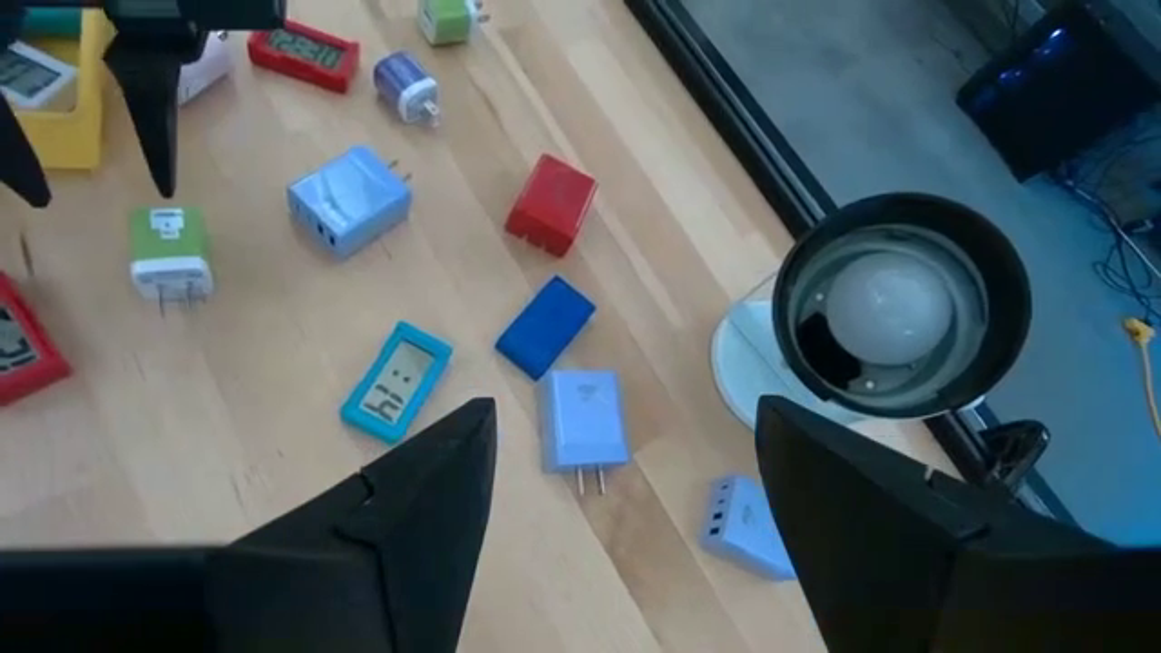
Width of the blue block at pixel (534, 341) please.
around 35 millimetres
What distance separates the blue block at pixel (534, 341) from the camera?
around 359 millimetres
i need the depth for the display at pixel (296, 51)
around 387 millimetres
